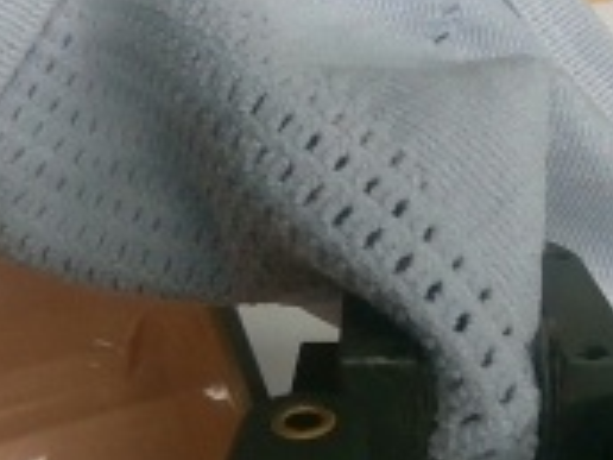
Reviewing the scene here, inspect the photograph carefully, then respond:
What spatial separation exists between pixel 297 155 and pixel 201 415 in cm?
19.0

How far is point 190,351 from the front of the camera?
25.5 cm

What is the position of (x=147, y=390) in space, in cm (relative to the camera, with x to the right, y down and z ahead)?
(-5.3, 5.5, 26.7)

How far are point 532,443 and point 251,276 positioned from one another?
4.4cm

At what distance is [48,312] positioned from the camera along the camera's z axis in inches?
9.91

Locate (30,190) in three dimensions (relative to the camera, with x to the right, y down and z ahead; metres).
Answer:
(-0.036, -0.005, 0.107)

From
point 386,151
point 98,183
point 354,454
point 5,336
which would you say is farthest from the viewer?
point 5,336

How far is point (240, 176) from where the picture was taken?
93mm

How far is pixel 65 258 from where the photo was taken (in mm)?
112

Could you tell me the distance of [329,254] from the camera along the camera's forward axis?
3.44 inches

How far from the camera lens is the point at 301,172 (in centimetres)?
8.8

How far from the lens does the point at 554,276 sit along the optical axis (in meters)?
0.101

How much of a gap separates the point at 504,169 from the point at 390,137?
0.016 meters

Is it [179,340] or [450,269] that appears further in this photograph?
[179,340]

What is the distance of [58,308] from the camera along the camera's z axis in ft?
0.828

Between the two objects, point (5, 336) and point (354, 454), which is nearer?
point (354, 454)

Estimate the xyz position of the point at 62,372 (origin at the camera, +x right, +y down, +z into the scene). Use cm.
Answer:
(-8.0, 4.8, 26.3)

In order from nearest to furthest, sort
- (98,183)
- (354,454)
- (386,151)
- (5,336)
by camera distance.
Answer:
(354,454) → (386,151) → (98,183) → (5,336)

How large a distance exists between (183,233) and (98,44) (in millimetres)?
27

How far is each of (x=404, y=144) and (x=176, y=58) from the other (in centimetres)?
3.1

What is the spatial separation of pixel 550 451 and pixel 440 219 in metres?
0.028

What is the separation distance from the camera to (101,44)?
0.106 m

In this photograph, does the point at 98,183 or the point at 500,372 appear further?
the point at 98,183
